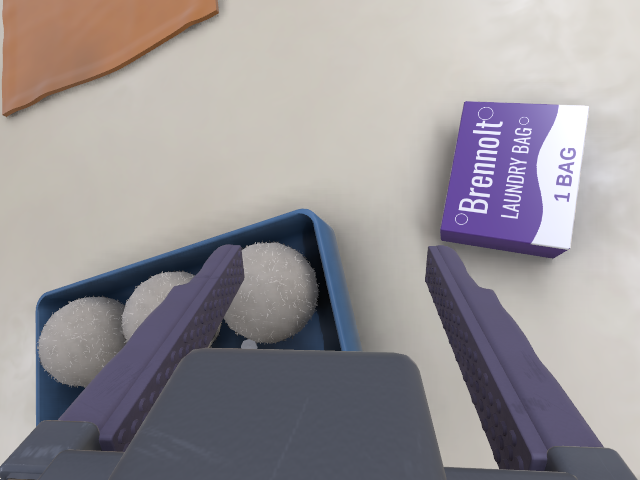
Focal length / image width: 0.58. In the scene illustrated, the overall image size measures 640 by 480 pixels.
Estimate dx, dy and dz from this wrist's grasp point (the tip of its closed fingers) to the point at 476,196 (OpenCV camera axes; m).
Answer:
(0.087, -0.036, 0.055)

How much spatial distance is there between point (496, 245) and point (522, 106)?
84 millimetres

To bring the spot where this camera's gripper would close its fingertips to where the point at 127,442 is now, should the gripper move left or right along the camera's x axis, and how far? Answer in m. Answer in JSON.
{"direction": "left", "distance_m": 0.047}

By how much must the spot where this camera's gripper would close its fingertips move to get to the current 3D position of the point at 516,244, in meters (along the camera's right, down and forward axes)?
(0.108, -0.007, 0.050)

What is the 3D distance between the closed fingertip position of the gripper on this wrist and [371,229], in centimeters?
11.0

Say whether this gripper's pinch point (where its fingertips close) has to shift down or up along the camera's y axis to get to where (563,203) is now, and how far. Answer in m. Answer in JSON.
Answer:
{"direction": "up", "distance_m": 0.030}

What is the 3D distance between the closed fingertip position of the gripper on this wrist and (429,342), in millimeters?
115

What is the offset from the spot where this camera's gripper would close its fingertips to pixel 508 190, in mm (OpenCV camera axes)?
(103, -39, 50)

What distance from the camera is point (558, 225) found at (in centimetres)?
20.7

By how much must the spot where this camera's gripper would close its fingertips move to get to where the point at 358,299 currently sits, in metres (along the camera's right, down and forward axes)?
(0.021, 0.032, 0.096)

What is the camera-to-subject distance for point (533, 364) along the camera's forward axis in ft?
0.30

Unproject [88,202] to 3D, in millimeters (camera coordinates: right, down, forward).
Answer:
(-223, -36, 364)

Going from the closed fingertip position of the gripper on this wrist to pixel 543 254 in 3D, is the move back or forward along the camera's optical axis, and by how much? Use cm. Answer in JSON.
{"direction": "forward", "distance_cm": 5.9}

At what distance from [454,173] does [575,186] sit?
0.06 metres

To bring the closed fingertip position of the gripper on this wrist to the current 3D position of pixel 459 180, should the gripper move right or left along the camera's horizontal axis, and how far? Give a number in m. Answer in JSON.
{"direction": "right", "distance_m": 0.078}

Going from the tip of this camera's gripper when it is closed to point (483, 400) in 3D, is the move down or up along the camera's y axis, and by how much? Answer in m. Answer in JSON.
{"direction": "down", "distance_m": 0.030}

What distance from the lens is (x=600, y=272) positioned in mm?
224

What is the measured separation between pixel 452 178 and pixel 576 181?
0.213 ft

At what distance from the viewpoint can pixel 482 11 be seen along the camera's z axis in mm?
280

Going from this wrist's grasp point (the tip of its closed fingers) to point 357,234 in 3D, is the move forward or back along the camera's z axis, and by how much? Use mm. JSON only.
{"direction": "forward", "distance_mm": 106}
